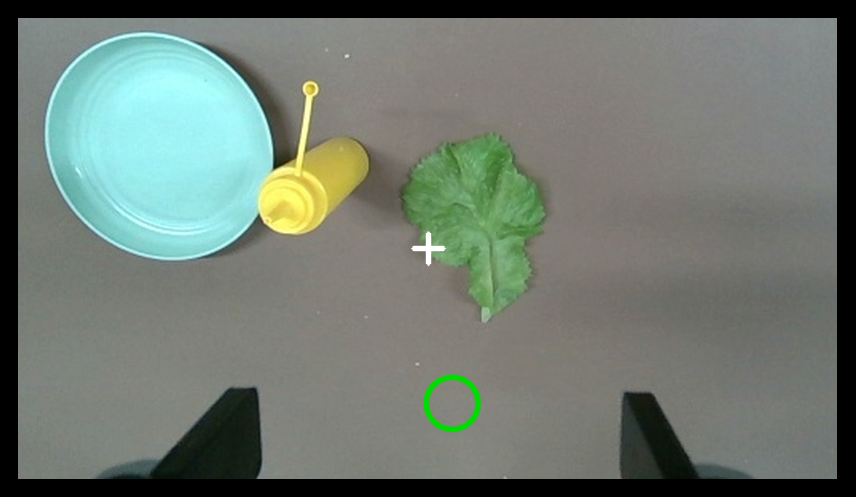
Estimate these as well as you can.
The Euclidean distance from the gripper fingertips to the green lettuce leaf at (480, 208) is 38.5 cm.
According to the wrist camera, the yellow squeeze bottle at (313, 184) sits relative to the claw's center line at 2.9 cm up.
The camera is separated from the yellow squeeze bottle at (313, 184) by 41.5 cm.
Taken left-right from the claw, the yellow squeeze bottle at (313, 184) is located 10.4 cm left.
